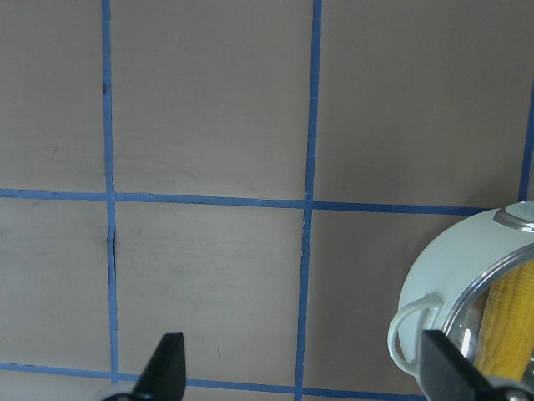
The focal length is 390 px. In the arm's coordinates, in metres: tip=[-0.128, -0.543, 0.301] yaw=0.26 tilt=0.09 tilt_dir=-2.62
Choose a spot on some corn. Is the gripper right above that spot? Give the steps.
Corn: pixel (503, 354)
Spot straight below the gripper: (300, 218)
Offset right in the image ≈ 0.194 m
Offset up in the image ≈ -0.116 m
Image right, in the arm's axes = (cos(yaw), sin(yaw)) = (cos(0.26), sin(0.26)) = (0.966, 0.257)
Image up, in the arm's axes = (-sin(yaw), cos(yaw)) = (-0.257, 0.966)
Move = offset right × image right + offset up × image up = 0.194 × (0.966, 0.257) + (-0.116) × (-0.257, 0.966) = (0.217, -0.062) m
Goal = tip + move = (-0.128, -0.543) + (0.217, -0.062) = (0.089, -0.605) m
Distance to move = √(0.217² + (-0.062)²) = 0.226 m
Lined up (within 0.02 m)? 0.226 ≥ 0.02, so no
